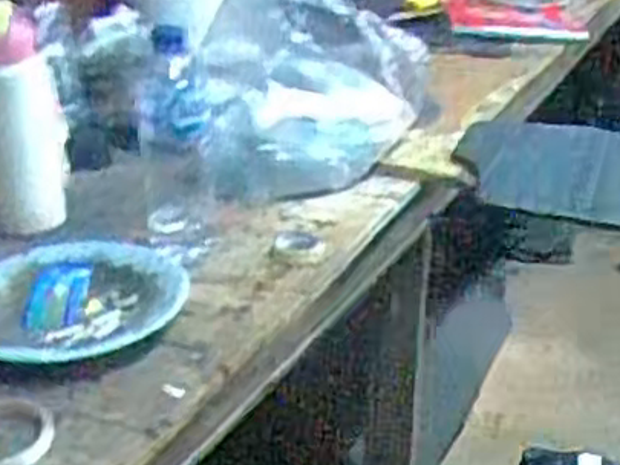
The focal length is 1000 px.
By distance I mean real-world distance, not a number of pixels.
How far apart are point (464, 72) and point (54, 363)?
2.805 ft

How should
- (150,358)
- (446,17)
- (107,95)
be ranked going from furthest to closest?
(446,17)
(107,95)
(150,358)

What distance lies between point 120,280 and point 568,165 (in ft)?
2.025

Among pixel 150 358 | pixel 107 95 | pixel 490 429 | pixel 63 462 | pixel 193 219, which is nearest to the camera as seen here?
pixel 63 462

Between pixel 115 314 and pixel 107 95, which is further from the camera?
pixel 107 95

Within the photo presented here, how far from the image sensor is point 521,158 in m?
1.233

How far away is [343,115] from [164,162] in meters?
0.239

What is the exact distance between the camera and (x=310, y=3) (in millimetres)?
1150

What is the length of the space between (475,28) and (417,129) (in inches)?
29.00

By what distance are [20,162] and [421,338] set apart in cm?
53.9

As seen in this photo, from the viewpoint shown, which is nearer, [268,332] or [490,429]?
[268,332]

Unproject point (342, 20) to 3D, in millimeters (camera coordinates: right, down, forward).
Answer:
(38, -241, 1155)

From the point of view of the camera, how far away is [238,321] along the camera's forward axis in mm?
913

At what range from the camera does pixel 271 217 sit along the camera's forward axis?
107.5 cm

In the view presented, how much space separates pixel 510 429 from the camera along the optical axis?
219.8 centimetres

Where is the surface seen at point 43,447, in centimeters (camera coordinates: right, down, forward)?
(-19.4, 15.8, 74.1)

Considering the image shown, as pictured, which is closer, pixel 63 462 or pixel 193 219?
pixel 63 462

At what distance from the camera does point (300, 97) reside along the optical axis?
43.86 inches

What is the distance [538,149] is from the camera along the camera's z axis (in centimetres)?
124.1

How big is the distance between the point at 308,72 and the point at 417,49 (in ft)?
0.509

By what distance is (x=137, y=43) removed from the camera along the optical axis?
51.66 inches

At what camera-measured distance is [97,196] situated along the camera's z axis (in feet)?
3.679

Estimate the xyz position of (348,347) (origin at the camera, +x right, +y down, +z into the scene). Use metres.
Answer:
(0.043, 0.131, 1.121)
